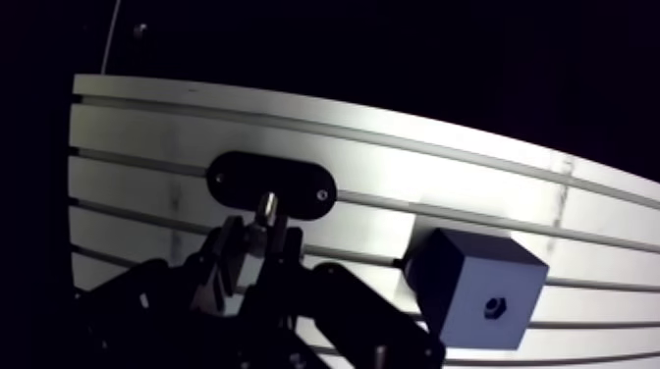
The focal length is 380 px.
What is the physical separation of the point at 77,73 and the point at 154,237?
17.5 centimetres

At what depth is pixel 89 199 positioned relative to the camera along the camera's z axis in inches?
12.07

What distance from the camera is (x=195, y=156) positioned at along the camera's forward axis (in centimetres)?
29.7

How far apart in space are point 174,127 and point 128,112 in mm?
48

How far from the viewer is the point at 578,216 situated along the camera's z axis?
30.3 cm

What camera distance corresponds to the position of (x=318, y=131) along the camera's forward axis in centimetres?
29.8

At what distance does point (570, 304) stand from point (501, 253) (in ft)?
0.53

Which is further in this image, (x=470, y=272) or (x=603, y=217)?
(x=603, y=217)

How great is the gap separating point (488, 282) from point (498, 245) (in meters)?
0.05

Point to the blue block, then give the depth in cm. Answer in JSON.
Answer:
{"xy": [475, 290], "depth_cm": 24.4}

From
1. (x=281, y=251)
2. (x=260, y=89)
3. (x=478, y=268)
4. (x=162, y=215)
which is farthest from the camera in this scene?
(x=162, y=215)

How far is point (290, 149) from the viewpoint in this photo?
295 mm

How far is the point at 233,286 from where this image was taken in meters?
0.15

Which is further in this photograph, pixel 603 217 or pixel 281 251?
pixel 603 217

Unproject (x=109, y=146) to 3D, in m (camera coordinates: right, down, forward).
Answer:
(-0.194, -0.043, 0.296)

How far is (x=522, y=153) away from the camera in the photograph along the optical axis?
0.29m

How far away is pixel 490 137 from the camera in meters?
0.29

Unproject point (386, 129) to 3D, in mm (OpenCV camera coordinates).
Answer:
(47, -52, 291)
